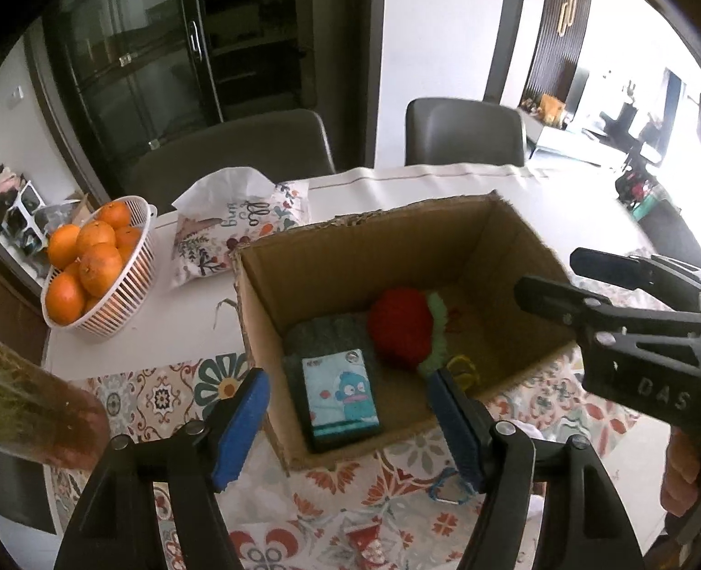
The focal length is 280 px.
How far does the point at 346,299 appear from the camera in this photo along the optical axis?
0.276 metres

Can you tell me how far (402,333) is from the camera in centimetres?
25.1

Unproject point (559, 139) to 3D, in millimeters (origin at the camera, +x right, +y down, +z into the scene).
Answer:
(1943, -1391, 1818)

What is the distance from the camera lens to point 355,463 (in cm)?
23.6

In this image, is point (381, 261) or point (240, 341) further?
point (240, 341)

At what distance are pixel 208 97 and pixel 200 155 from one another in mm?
908

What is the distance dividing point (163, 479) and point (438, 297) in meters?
0.246

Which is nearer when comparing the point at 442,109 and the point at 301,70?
the point at 442,109

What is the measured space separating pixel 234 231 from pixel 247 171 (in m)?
0.077

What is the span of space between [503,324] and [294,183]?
0.338 metres

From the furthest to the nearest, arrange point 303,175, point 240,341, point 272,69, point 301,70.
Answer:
point 272,69 > point 301,70 > point 303,175 > point 240,341

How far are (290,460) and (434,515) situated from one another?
8.01 inches

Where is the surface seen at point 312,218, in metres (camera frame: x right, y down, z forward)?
(-0.058, -0.103, 0.420)

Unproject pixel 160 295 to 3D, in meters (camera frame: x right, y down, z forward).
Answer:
(-0.275, 0.011, 0.341)

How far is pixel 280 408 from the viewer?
0.161 metres

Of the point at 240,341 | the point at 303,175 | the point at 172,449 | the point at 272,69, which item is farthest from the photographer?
the point at 272,69

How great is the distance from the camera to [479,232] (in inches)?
10.32

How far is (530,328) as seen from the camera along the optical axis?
0.749ft

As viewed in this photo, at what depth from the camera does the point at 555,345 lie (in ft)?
0.644

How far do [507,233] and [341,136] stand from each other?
1.490 meters

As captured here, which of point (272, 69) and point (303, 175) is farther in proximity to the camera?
point (272, 69)

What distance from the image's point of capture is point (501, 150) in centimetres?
57.4

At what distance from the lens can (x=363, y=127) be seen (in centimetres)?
127.9
